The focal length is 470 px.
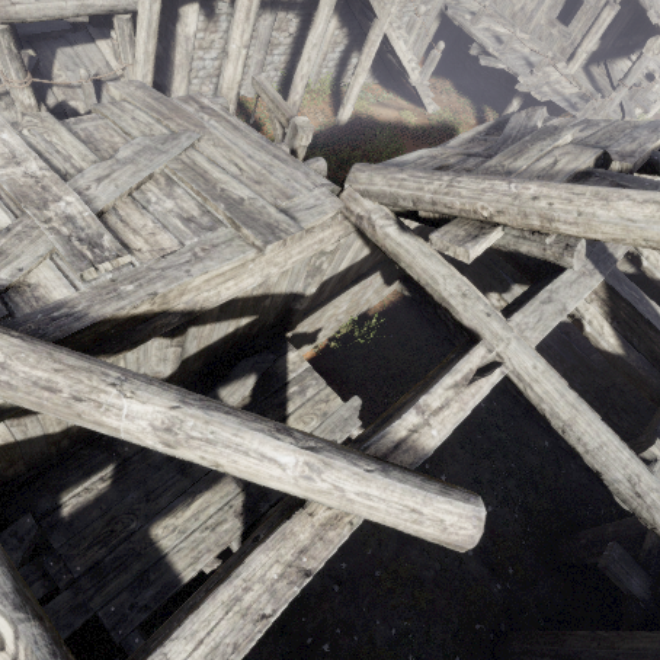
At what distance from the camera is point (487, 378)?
4.59 meters

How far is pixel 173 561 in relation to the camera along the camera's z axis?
5.51m

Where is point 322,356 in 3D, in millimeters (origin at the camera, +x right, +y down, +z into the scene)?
(-214, 614, 10820)

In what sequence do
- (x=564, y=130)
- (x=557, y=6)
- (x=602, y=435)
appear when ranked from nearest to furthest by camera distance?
(x=602, y=435)
(x=564, y=130)
(x=557, y=6)

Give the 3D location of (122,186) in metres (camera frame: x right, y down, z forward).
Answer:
(-2.05, -1.41, 4.44)

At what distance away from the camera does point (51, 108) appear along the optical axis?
989cm

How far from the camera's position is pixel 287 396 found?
282 inches

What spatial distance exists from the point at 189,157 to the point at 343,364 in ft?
22.0

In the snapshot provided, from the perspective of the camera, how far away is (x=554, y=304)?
5478 millimetres

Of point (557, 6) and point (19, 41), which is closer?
point (19, 41)

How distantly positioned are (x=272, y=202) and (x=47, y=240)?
2.16m

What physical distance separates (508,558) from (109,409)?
9322mm

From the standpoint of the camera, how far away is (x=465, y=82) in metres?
20.4

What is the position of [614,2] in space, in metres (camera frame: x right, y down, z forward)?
(9.49, -11.02, 15.96)

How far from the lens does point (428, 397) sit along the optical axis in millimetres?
4257

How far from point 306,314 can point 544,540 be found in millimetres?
7130

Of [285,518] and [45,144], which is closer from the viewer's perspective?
[285,518]

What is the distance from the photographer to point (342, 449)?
338cm

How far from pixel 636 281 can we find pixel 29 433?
30.6ft

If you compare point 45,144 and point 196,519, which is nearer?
point 45,144

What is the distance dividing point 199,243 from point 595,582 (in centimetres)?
1051

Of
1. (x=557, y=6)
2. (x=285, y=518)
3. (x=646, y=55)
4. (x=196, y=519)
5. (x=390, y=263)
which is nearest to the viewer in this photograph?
(x=285, y=518)

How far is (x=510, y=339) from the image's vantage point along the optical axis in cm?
492
